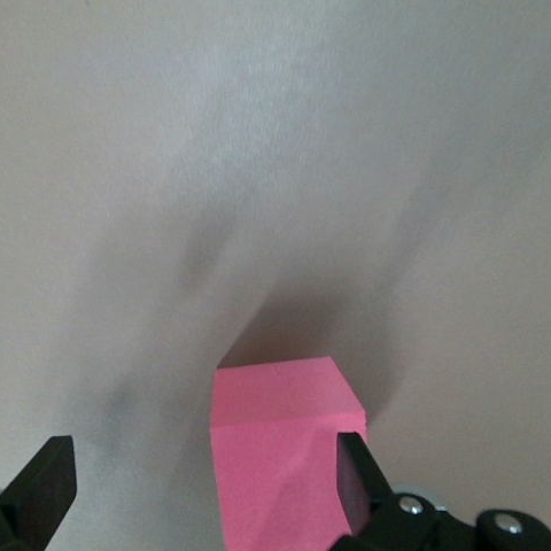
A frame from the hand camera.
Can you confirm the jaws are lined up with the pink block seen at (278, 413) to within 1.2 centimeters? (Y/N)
N
